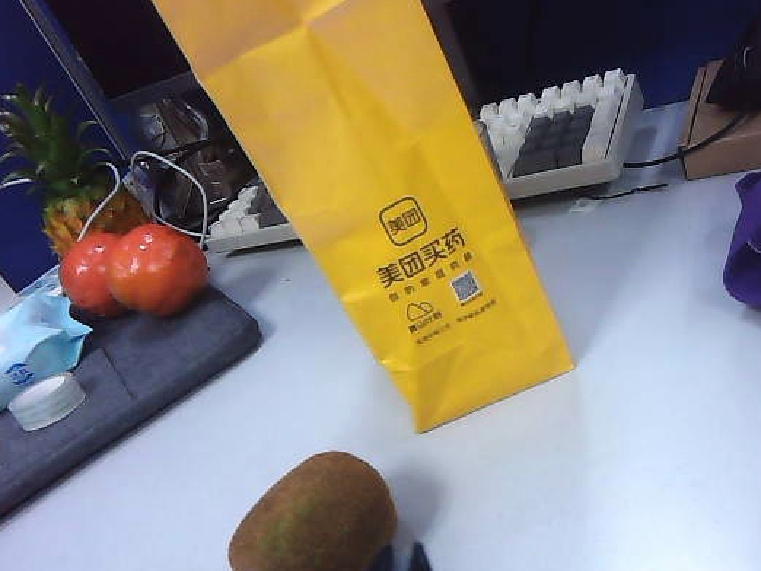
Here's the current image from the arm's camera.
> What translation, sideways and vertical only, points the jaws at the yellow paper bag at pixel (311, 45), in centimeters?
left 5.7; up 2.8
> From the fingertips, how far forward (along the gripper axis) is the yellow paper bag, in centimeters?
21.9
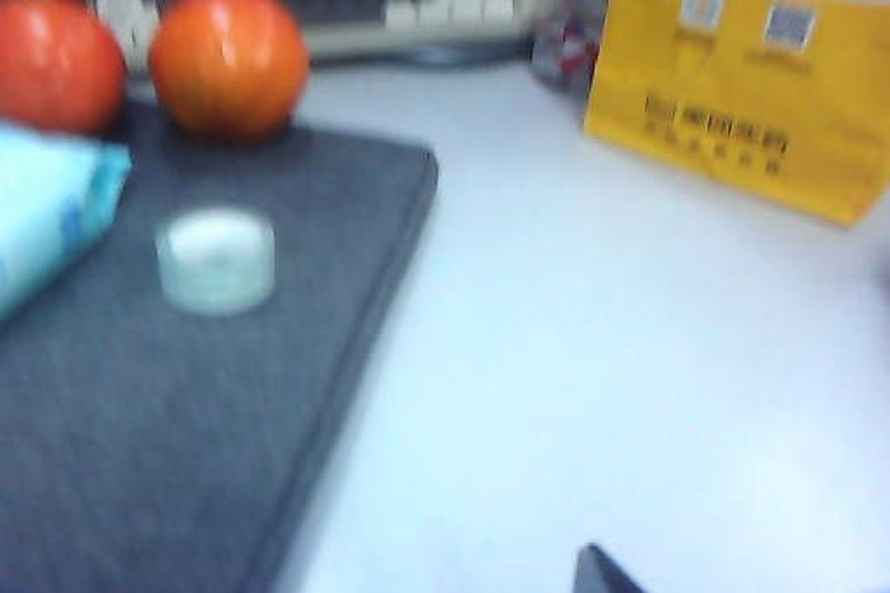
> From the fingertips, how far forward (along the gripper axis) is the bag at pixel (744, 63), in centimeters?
32.0
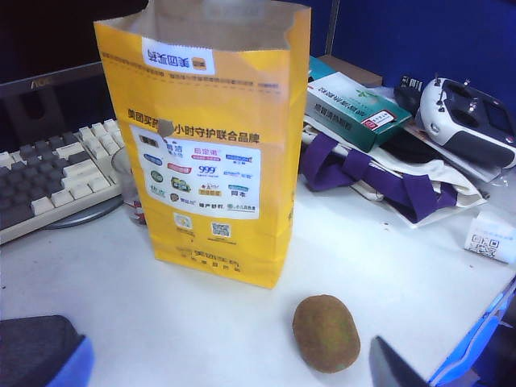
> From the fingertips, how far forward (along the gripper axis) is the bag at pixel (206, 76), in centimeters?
19.7
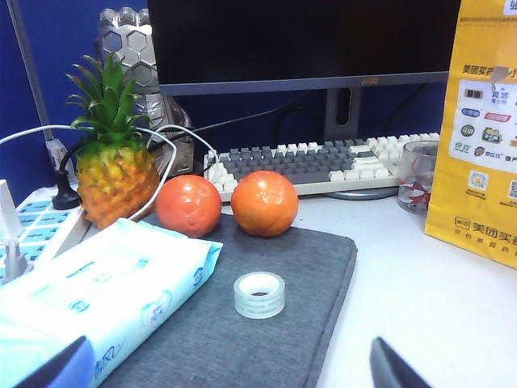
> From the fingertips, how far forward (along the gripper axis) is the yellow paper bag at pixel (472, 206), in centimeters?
29.7
